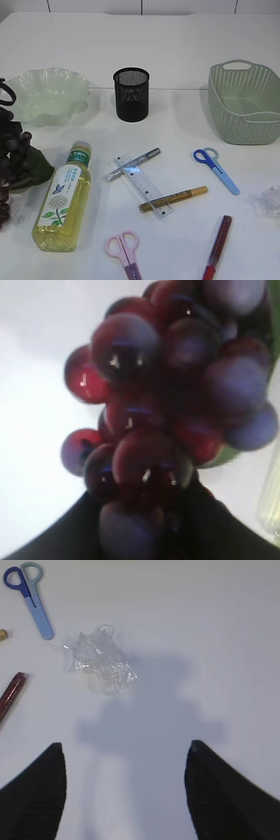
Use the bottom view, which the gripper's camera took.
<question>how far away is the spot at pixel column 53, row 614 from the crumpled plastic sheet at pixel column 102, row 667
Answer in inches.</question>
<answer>Roughly 4.0 inches</answer>
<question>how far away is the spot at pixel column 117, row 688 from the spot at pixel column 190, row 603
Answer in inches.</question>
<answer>Roughly 5.9 inches</answer>
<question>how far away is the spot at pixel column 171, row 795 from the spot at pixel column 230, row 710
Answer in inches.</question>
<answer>Roughly 4.7 inches</answer>
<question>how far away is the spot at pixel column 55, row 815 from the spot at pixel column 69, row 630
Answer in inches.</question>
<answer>Roughly 12.3 inches</answer>
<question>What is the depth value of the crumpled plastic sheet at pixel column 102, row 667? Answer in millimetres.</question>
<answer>Roughly 363 millimetres</answer>
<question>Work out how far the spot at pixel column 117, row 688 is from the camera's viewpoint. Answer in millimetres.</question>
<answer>Roughly 359 millimetres</answer>
